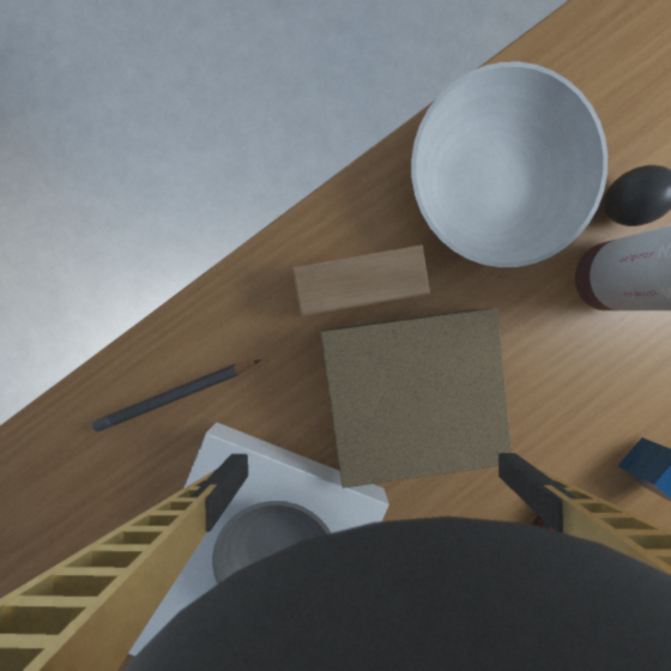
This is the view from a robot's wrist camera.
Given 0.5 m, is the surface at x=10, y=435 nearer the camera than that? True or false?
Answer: true
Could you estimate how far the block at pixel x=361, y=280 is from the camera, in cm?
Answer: About 22.7 cm from the camera.
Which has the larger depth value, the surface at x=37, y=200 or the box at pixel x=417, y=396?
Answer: Farther: the surface at x=37, y=200
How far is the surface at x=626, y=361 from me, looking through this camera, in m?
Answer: Roughly 0.263 m from the viewpoint.
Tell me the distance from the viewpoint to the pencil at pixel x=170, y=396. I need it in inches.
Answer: About 9.7 in.
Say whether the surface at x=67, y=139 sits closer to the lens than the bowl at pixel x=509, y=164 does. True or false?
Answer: false
